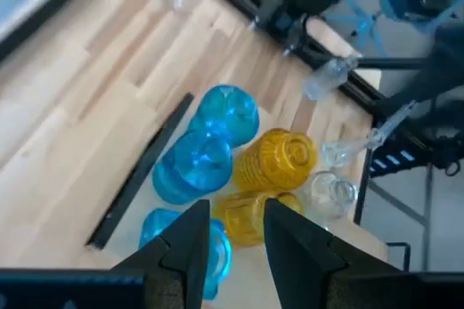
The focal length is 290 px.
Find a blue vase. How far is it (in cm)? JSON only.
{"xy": [226, 116], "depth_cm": 29.0}
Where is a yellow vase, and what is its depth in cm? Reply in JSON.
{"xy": [274, 165], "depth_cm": 31.2}
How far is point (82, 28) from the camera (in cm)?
50.7
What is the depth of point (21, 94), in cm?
43.4
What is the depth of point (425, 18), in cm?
188.9
